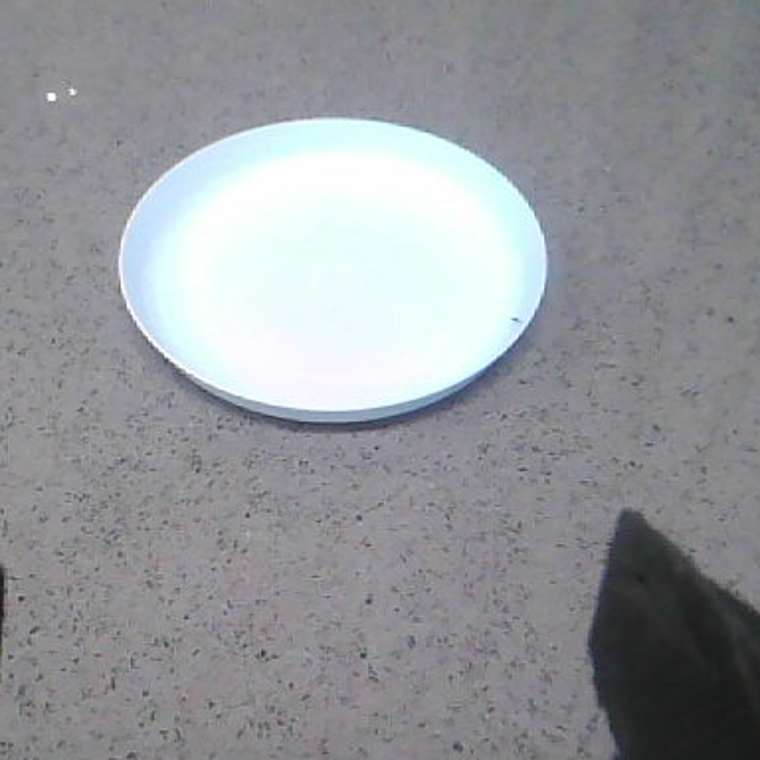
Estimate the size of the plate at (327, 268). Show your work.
Physical size ~ 18.1 cm
Opposite edges: (121, 271), (545, 271)
Size in pixels = 545 - 121 = 424 px
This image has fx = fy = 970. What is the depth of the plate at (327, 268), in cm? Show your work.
Distance = focal length * physical size / size in pixels = 970 * 18.1 / 424 = 41.4 cm
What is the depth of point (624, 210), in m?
0.463
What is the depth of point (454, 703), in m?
0.313
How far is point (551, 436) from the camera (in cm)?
37.9
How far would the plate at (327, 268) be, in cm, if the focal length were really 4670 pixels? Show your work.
Distance = focal length * physical size / size in pixels = 4670 * 18.1 / 424 = 199.4 cm
